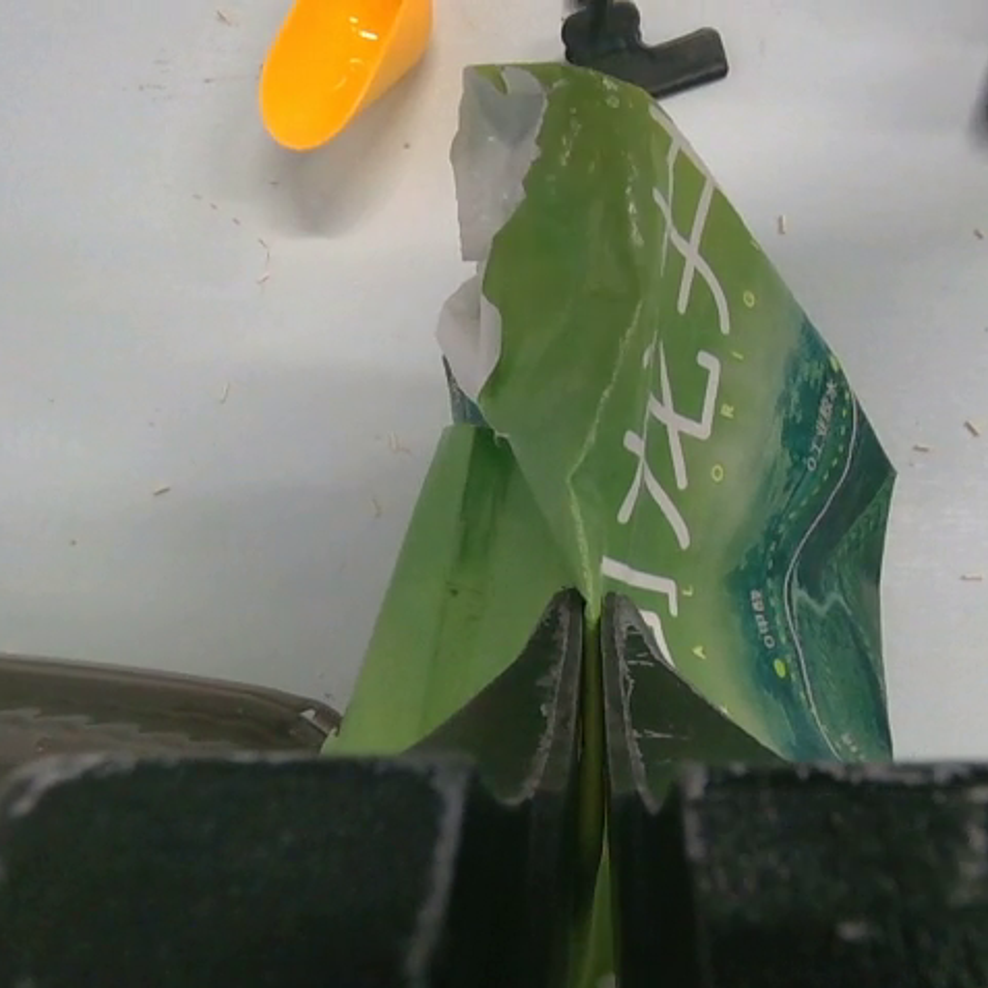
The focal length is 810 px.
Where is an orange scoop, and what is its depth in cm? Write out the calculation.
Location: (338, 52)
Edge pixels: (262, 75), (402, 75)
Size in pixels = 402 - 262 = 140 px
Actual size ≈ 6.1 cm
Distance from the camera = focal length · actual size / size in pixels = 810 · 6.1 / 140 = 35.3 cm
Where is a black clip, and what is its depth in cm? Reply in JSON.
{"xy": [601, 36], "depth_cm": 36.9}
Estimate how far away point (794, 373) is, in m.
0.218
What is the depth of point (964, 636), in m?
0.316
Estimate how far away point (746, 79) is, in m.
0.374
